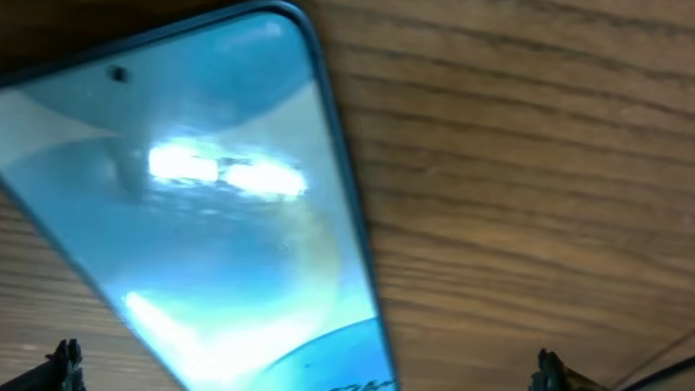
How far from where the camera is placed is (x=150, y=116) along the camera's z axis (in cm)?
9.3

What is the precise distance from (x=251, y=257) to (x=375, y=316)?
0.05 meters

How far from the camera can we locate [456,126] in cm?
11.9

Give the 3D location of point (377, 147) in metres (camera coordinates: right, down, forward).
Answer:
(0.007, -0.012, 0.119)

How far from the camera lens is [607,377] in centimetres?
22.2

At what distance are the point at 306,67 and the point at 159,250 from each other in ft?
0.20

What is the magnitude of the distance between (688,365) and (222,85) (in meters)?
0.24

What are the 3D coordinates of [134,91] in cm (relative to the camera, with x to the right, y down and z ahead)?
(-4.1, -2.0, 8.9)

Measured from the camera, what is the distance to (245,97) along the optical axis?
0.309ft

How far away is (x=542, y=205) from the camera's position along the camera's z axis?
0.14 m

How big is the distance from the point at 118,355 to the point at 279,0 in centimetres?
13.0

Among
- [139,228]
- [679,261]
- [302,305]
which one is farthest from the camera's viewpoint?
[679,261]

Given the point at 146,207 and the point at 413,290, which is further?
the point at 413,290

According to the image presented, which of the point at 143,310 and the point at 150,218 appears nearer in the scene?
the point at 150,218

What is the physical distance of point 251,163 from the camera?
0.342ft

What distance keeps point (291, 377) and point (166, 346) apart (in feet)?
0.15

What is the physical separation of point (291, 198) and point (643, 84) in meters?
0.09

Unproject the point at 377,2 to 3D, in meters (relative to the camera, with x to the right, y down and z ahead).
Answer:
(0.006, -0.039, 0.097)

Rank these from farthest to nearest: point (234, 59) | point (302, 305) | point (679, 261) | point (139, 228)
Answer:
point (679, 261)
point (302, 305)
point (139, 228)
point (234, 59)

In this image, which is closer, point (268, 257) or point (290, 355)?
point (268, 257)

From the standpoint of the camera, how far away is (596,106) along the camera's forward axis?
4.84 inches

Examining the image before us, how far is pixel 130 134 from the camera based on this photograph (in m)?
0.09

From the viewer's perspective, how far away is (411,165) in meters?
0.12
